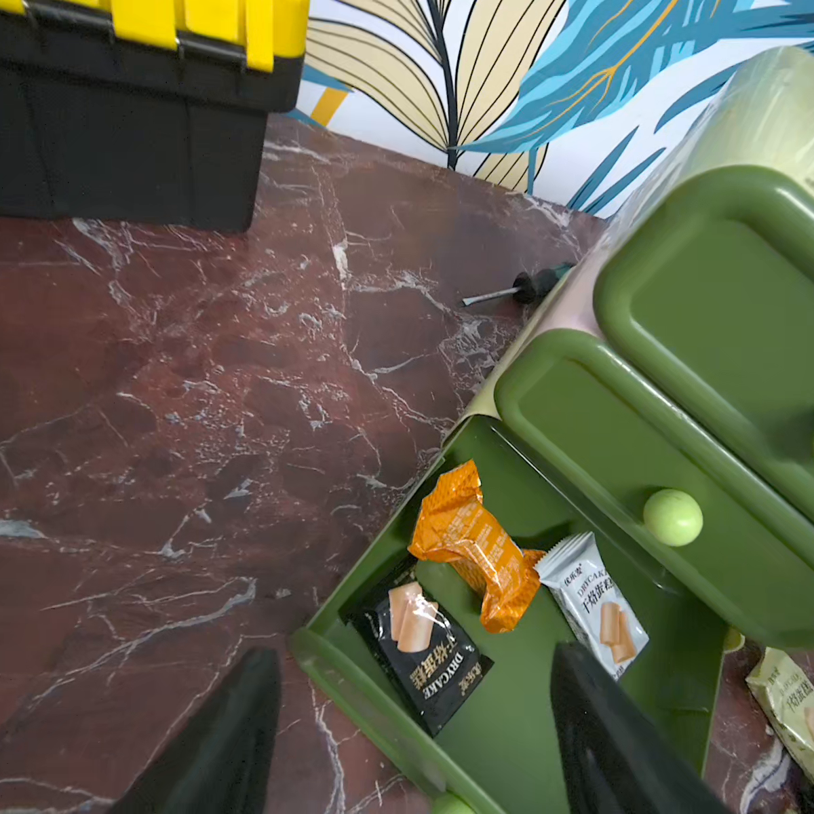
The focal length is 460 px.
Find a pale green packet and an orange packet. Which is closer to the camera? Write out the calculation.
Pale green packet: at (811, 733), depth ≈ 30.8 cm
Orange packet: at (458, 535), depth ≈ 26.1 cm
Depths: 26.1 < 30.8
Answer: orange packet
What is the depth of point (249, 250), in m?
0.339
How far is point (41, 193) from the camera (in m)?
0.269
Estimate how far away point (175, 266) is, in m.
0.307
